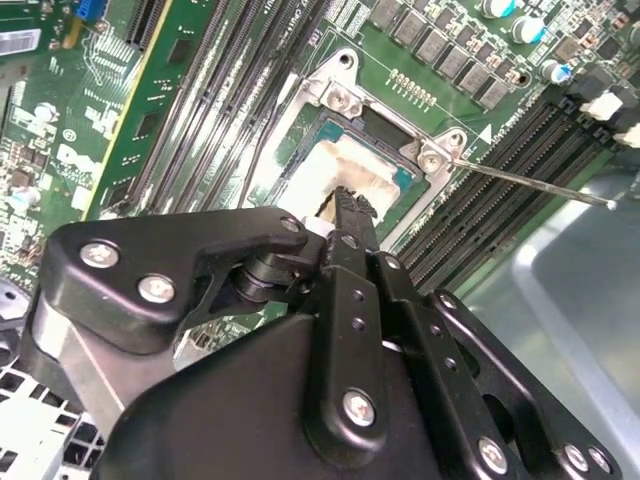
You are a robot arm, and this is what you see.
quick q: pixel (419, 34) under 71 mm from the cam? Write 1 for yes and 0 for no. 0
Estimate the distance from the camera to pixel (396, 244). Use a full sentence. The photo places pixel (396, 244) at a depth of 192 mm.
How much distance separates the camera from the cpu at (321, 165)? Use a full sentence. The cpu at (321, 165) lies at roughly 164 mm from the camera.
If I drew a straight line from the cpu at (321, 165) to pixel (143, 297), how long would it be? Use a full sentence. The Euclidean distance from the cpu at (321, 165) to pixel (143, 297) measures 111 mm.
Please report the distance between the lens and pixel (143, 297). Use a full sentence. Along the camera's viewing axis, pixel (143, 297) is 66 mm out.
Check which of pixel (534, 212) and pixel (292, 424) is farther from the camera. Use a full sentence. Between pixel (292, 424) and pixel (534, 212), the one that lies farther from the camera is pixel (534, 212).
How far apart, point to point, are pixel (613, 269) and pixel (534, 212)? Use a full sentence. Pixel (534, 212) lies at a distance from pixel (613, 269) of about 41 mm.
